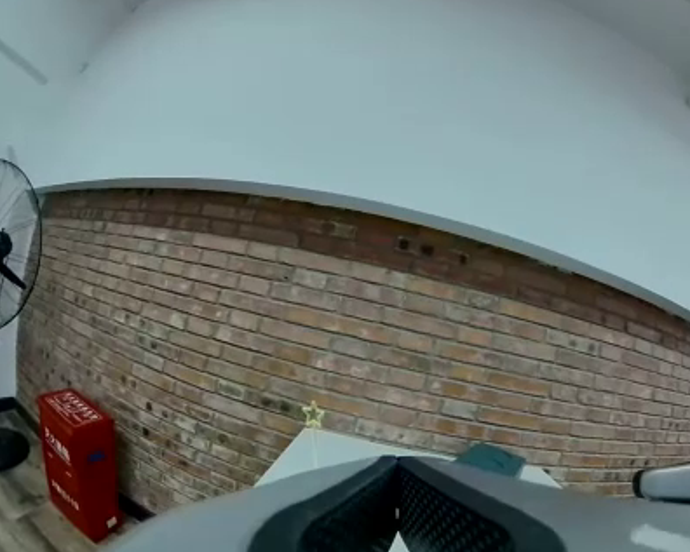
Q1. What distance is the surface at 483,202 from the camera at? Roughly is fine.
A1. The surface at 483,202 sits about 66 centimetres away.

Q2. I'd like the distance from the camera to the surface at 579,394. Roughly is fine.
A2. Around 61 centimetres.

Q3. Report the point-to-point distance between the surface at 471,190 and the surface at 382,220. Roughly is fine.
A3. Close to 29 centimetres.

